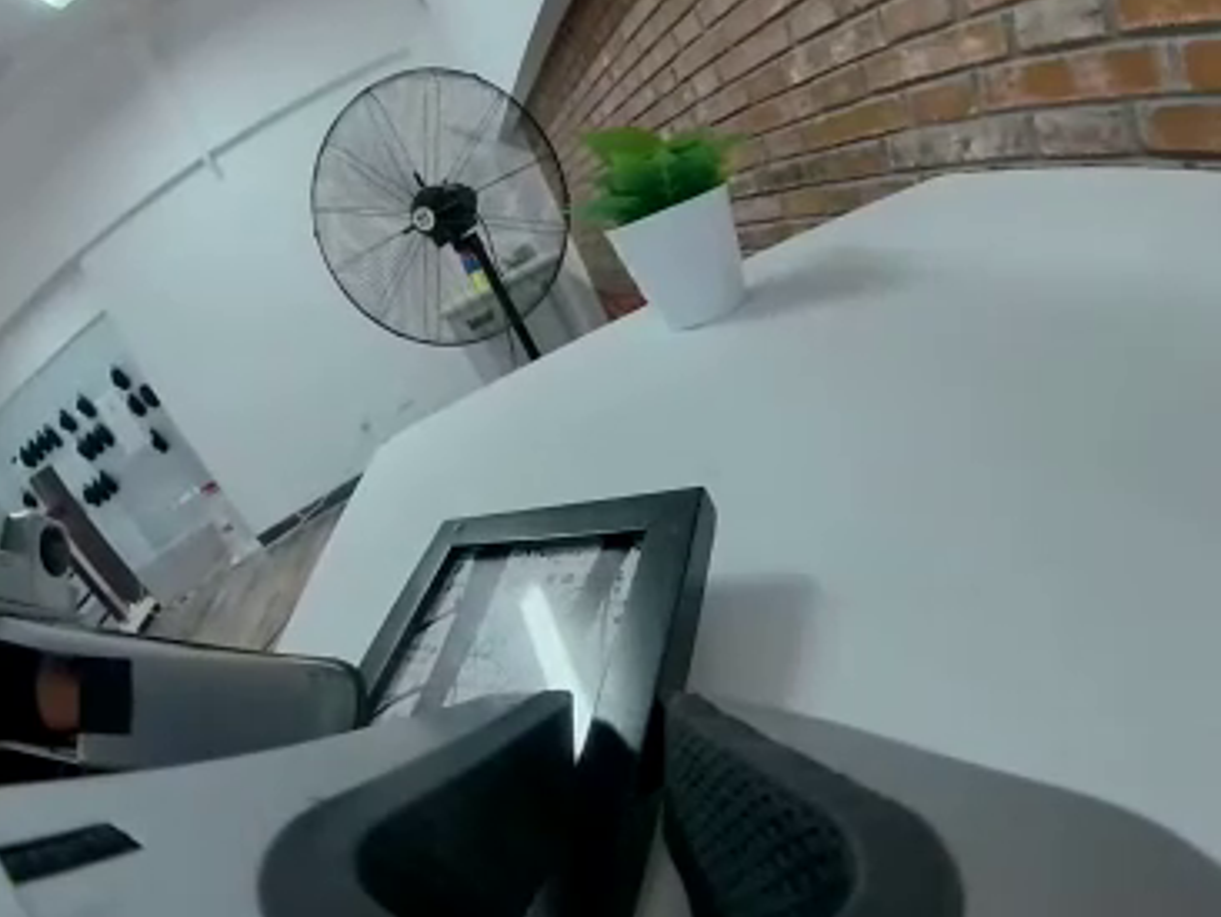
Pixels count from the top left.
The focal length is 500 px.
To grasp the small potted plant, what opening width is needed?
~0.095 metres
Check the length of the small potted plant.
~0.148 metres
What's the distance to the small potted plant from the camera position?
~0.363 metres
Can you tell how far the fan is from the camera?
~1.386 metres
